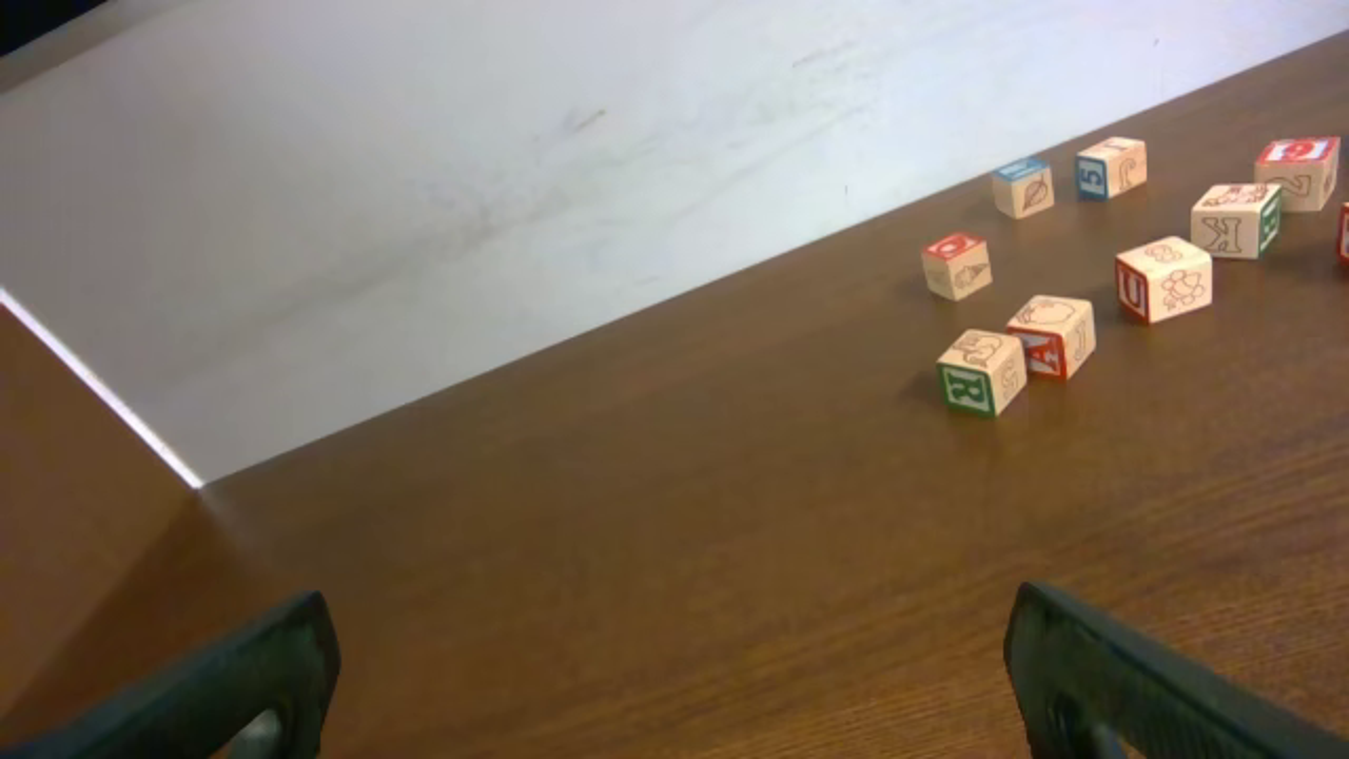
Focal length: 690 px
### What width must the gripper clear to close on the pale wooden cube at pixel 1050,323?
1.7 inches.

